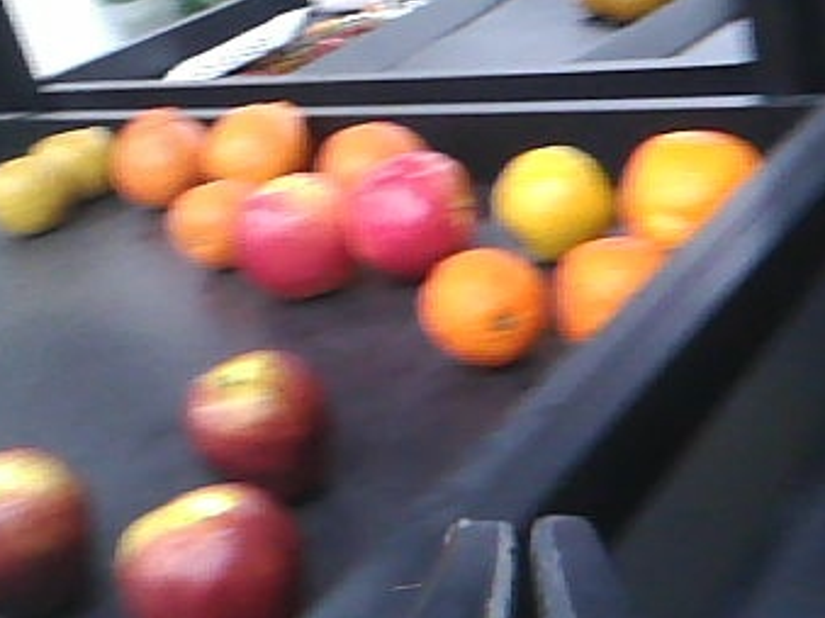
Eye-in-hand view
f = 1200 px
distance between the dark red apple at pixel (208, 568) and the orange at pixel (483, 305): 27.5 centimeters
the orange at pixel (483, 305) width estimate: 8.2 centimeters
the dark red apple at pixel (208, 568) depth estimate: 49.8 centimeters
